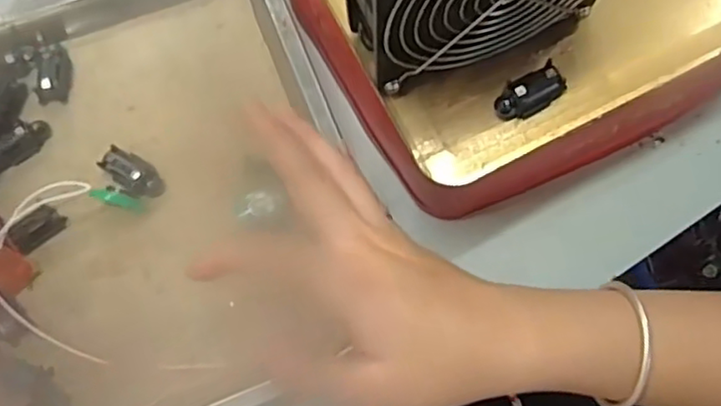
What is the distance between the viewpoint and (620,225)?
1.257 ft

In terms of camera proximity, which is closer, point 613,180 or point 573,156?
point 573,156

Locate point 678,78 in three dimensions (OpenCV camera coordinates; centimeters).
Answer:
(16.3, -6.4, 32.3)

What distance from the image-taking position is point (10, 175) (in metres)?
0.384

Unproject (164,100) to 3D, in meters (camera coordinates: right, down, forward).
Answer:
(-0.115, -0.060, 0.394)

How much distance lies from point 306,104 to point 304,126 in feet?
0.230

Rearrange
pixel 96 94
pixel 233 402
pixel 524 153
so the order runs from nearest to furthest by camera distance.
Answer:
1. pixel 524 153
2. pixel 233 402
3. pixel 96 94

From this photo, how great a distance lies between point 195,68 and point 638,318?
28.2cm

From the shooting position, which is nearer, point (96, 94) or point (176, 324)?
point (176, 324)

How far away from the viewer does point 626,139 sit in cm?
35.5

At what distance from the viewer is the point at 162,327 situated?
0.360 meters

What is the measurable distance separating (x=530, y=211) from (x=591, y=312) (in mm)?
107

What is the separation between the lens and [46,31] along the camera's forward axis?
1.328 feet

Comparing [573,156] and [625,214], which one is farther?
[625,214]

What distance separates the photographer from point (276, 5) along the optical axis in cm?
38.7

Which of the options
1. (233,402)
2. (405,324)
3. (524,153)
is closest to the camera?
(405,324)

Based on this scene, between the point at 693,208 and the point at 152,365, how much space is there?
31.8 cm

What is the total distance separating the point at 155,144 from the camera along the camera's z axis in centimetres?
38.6

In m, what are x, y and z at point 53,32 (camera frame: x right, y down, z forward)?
(-0.184, -0.102, 0.406)

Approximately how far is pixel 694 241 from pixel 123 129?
550mm

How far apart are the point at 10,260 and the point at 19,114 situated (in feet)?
0.282

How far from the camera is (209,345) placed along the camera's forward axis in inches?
14.14

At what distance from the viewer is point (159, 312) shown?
0.361m
